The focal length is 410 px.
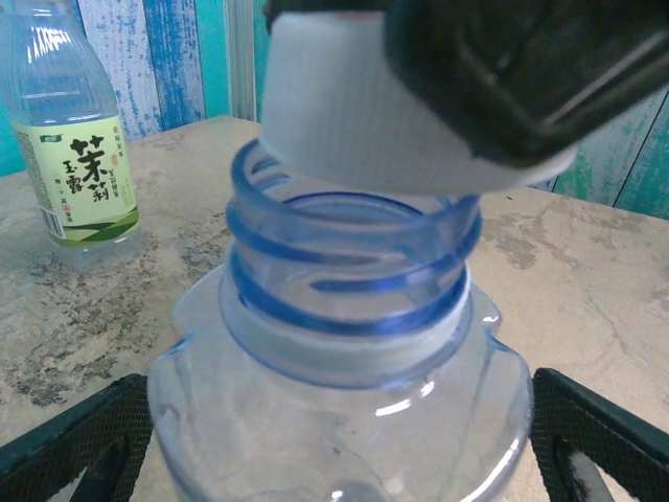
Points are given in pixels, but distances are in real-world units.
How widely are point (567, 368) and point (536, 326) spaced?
0.133 ft

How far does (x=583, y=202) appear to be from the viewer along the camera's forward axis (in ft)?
1.702

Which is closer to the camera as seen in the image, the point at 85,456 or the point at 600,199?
the point at 85,456

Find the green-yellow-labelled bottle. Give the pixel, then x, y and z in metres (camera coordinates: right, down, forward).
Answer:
[73, 157], at (-0.173, -0.062, 0.266)

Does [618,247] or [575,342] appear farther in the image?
[618,247]

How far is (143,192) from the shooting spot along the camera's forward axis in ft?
1.456

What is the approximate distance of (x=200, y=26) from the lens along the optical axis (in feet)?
2.134

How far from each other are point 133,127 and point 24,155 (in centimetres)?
37.0

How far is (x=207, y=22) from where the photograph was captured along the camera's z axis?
660 mm

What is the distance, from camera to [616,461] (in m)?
0.067

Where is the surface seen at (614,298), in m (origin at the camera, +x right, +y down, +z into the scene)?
(0.236, 0.040, 0.343)

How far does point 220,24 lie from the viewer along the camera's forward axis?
0.684m

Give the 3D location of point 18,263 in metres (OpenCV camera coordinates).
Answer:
(-0.253, 0.009, 0.321)

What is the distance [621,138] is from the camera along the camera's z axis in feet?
1.728

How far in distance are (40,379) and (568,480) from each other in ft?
0.868

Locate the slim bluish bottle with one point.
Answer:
[345, 315]

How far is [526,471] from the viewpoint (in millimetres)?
208

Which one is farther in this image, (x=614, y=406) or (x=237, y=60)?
(x=237, y=60)
